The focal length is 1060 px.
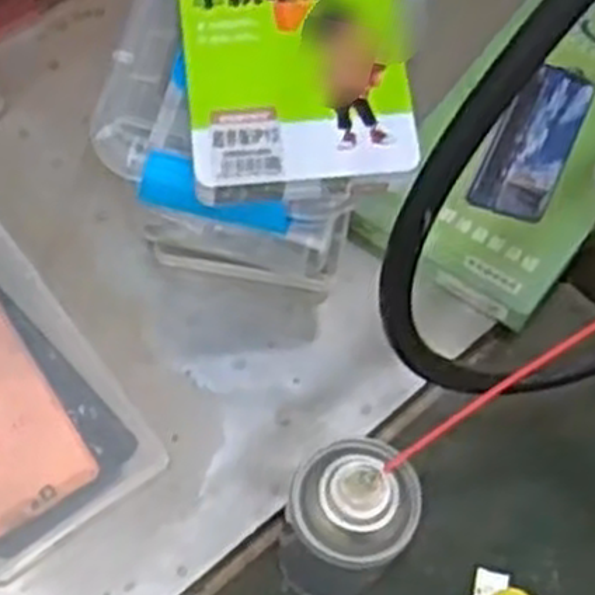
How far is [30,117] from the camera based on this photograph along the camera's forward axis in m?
0.607

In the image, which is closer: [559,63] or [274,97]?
[274,97]

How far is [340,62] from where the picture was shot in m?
0.472

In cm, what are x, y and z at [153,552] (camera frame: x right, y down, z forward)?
(-7.0, 12.5, 50.8)

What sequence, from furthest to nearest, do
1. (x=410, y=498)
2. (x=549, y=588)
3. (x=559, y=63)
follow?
(x=559, y=63), (x=549, y=588), (x=410, y=498)

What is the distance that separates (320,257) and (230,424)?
0.318 ft

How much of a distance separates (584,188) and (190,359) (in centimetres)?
22.1

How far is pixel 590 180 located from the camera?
1.890 feet

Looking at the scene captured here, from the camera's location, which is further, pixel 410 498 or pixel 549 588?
pixel 549 588

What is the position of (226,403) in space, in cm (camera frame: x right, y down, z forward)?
(-3.7, 5.5, 54.3)

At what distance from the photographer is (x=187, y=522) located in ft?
1.688

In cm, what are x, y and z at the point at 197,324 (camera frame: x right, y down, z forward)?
(-5.4, 1.5, 56.1)

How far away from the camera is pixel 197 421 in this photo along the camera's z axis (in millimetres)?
537

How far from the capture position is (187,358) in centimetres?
55.3

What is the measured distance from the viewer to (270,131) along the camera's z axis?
45.4cm

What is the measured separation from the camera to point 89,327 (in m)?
0.550

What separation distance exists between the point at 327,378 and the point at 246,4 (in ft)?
0.620

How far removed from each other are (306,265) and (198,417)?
0.096 m

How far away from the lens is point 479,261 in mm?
563

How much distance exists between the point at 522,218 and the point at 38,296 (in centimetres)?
25.5

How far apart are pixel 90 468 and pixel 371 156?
0.201m

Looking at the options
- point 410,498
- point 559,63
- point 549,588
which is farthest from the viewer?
point 559,63
